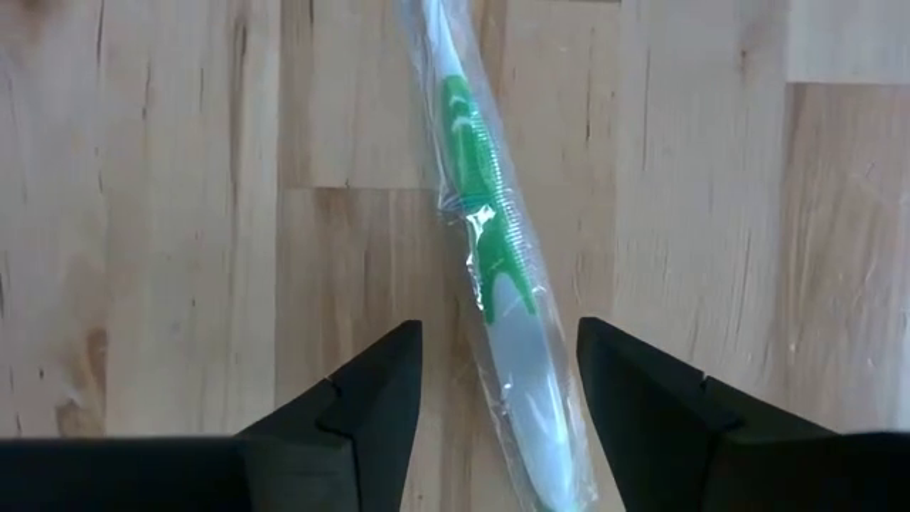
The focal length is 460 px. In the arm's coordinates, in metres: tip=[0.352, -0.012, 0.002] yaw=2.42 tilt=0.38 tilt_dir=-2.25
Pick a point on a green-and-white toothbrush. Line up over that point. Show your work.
Green-and-white toothbrush: pixel (519, 326)
Going straight down, the gripper lands at: (506, 331)
Gap right in the image ≈ 0.004 m
Gap up in the image ≈ 0.000 m
Image right, in the arm's axes = (cos(yaw), sin(yaw)) = (cos(2.42), sin(2.42)) = (-0.751, 0.661)
Image up, in the arm's axes = (-sin(yaw), cos(yaw)) = (-0.661, -0.751)
Move = gap right × image right + gap up × image up = 0.004 × (-0.751, 0.661) + 0.000 × (-0.661, -0.751) = (-0.003, 0.003) m
Target = tip + move = (0.352, -0.012) + (-0.003, 0.003) = (0.349, -0.009) m
Distance to move = √((-0.003)² + 0.003²) = 0.004 m
Lined up to begin with (within 0.02 m)? 0.004 < 0.02, so yes
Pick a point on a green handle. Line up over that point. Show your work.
Green handle: pixel (472, 158)
Going straight down, the gripper lands at: (506, 331)
Gap right in the image ≈ -0.009 m
Gap up in the image ≈ 0.042 m
Image right, in the arm's axes = (cos(yaw), sin(yaw)) = (cos(2.42), sin(2.42)) = (-0.751, 0.661)
Image up, in the arm's axes = (-sin(yaw), cos(yaw)) = (-0.661, -0.751)
Move = gap right × image right + gap up × image up = -0.009 × (-0.751, 0.661) + 0.042 × (-0.661, -0.751) = (-0.021, -0.037) m
Target = tip + move = (0.352, -0.012) + (-0.021, -0.037) = (0.331, -0.049) m
Distance to move = √((-0.021)² + (-0.037)²) = 0.043 m
Lined up to begin with (within 0.02 m)? 0.043 ≥ 0.02, so no
